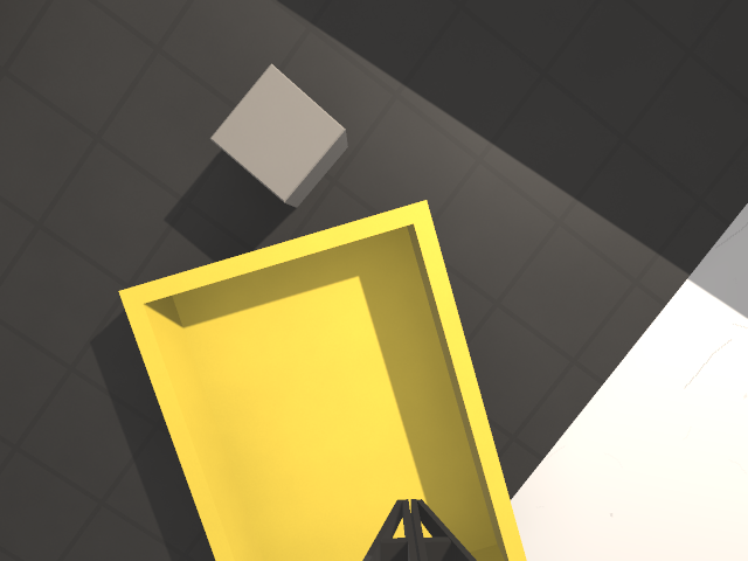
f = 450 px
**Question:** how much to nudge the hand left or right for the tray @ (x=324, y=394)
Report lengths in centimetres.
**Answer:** 3 cm to the left.

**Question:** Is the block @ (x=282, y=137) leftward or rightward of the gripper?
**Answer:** Left.

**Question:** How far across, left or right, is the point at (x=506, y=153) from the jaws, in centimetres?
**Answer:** 5 cm to the right.

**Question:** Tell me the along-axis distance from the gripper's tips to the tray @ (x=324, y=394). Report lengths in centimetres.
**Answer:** Approx. 7 cm.

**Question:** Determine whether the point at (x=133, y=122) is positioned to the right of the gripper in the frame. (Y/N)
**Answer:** N.

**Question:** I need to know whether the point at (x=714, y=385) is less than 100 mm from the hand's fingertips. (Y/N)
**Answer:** N.

